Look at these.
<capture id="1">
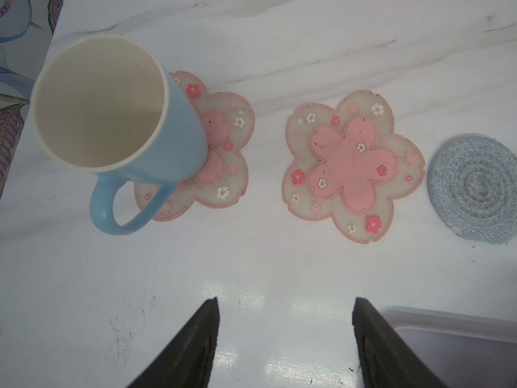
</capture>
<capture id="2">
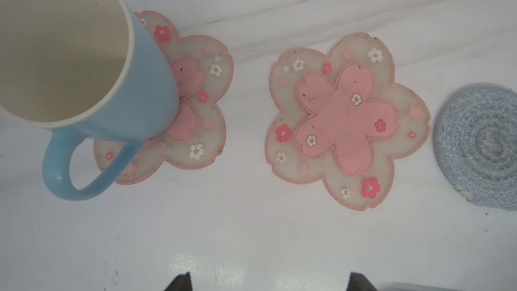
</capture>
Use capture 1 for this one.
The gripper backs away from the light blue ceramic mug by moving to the right.
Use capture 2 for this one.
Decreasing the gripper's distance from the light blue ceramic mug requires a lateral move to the left.
